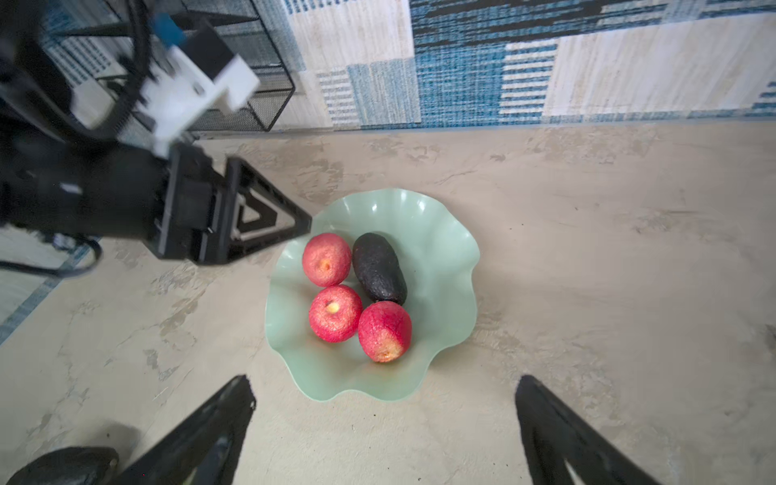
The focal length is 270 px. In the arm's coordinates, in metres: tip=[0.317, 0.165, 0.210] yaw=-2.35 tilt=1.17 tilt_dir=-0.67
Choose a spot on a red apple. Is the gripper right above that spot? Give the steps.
Red apple: pixel (384, 322)
Where the gripper would land: (432, 445)
Gap right in the image ≈ -0.030 m
Gap up in the image ≈ 0.086 m
Image right, in the arm's axes = (cos(yaw), sin(yaw)) = (cos(-2.35), sin(-2.35)) = (-0.703, -0.711)
Image up, in the arm's axes = (-sin(yaw), cos(yaw)) = (0.711, -0.703)
Move = gap right × image right + gap up × image up = -0.030 × (-0.703, -0.711) + 0.086 × (0.711, -0.703) = (0.082, -0.039) m
New position = tip + move = (0.317, 0.165) + (0.082, -0.039) = (0.399, 0.126) m
Distance to move = √(0.082² + (-0.039)²) = 0.091 m
Lined up (within 0.02 m)? 0.091 ≥ 0.02, so no
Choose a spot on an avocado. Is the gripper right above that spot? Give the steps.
Avocado: pixel (376, 261)
Where the gripper would land: (432, 445)
Gap right in the image ≈ -0.038 m
Gap up in the image ≈ 0.152 m
Image right, in the arm's axes = (cos(yaw), sin(yaw)) = (cos(-2.35), sin(-2.35)) = (-0.703, -0.711)
Image up, in the arm's axes = (-sin(yaw), cos(yaw)) = (0.711, -0.703)
Move = gap right × image right + gap up × image up = -0.038 × (-0.703, -0.711) + 0.152 × (0.711, -0.703) = (0.135, -0.080) m
New position = tip + move = (0.317, 0.165) + (0.135, -0.080) = (0.452, 0.085) m
Distance to move = √(0.135² + (-0.080)²) = 0.157 m
Lined up (within 0.02 m)? 0.157 ≥ 0.02, so no
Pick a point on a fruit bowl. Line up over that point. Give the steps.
Fruit bowl: pixel (437, 251)
Where the gripper would land: (432, 445)
Gap right in the image ≈ 0.030 m
Gap up in the image ≈ 0.172 m
Image right, in the arm's axes = (cos(yaw), sin(yaw)) = (cos(-2.35), sin(-2.35)) = (-0.703, -0.711)
Image up, in the arm's axes = (-sin(yaw), cos(yaw)) = (0.711, -0.703)
Move = gap right × image right + gap up × image up = 0.030 × (-0.703, -0.711) + 0.172 × (0.711, -0.703) = (0.101, -0.142) m
New position = tip + move = (0.317, 0.165) + (0.101, -0.142) = (0.418, 0.023) m
Distance to move = √(0.101² + (-0.142)²) = 0.174 m
Lined up before the move (within 0.02 m)? 0.174 ≥ 0.02, so no
